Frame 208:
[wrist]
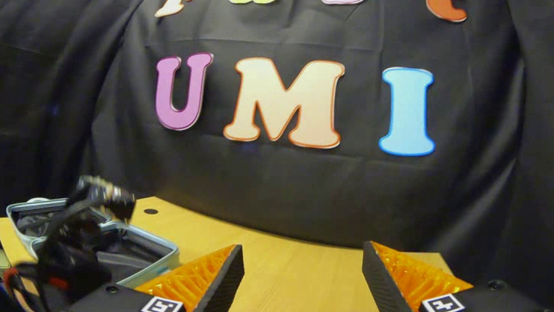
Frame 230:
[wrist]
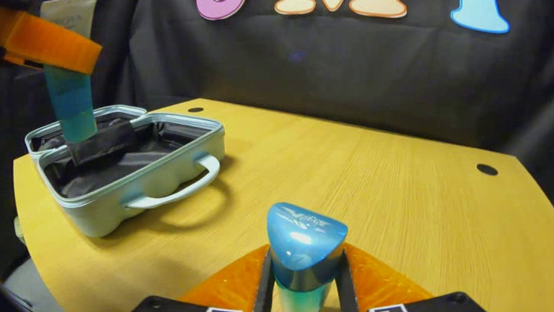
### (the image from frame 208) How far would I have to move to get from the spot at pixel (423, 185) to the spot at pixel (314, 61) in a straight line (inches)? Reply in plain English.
The straight-line distance between the spot at pixel (423, 185) and the spot at pixel (314, 61) is 23.5 in.

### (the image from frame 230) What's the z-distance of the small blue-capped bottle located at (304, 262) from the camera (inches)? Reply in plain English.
The depth of the small blue-capped bottle located at (304, 262) is 4.0 in.

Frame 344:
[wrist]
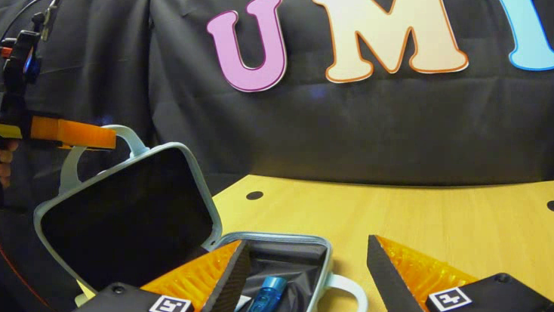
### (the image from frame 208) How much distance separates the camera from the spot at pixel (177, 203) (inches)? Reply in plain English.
Relative to the camera, the spot at pixel (177, 203) sits at a depth of 37.0 in.

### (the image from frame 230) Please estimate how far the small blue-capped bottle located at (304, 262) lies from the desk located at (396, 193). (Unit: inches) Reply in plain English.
The distance of the small blue-capped bottle located at (304, 262) from the desk located at (396, 193) is about 14.1 in.

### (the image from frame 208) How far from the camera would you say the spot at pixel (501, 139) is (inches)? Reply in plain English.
The picture puts the spot at pixel (501, 139) at a depth of 22.2 in.

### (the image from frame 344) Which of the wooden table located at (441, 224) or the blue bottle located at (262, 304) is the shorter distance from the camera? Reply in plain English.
Of the wooden table located at (441, 224) and the blue bottle located at (262, 304), nearest the camera position is the blue bottle.

